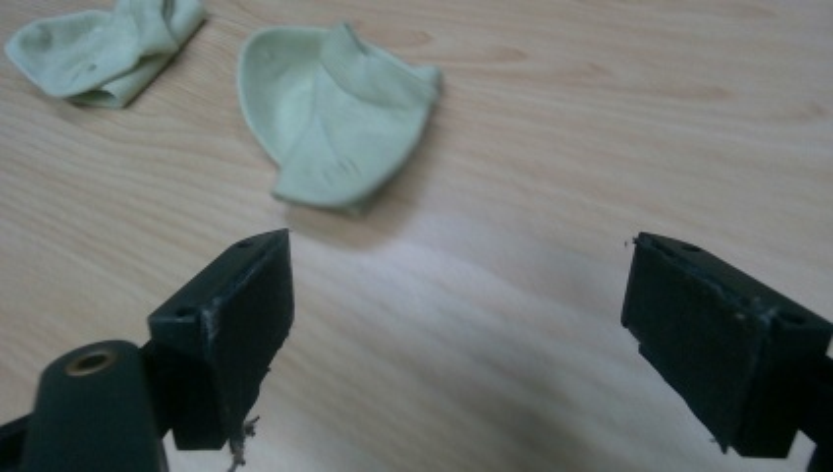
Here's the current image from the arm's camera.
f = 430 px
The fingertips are 3.6cm off the tabletop.
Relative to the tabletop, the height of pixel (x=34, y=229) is 0.0cm.
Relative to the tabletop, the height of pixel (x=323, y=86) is 1.5cm.
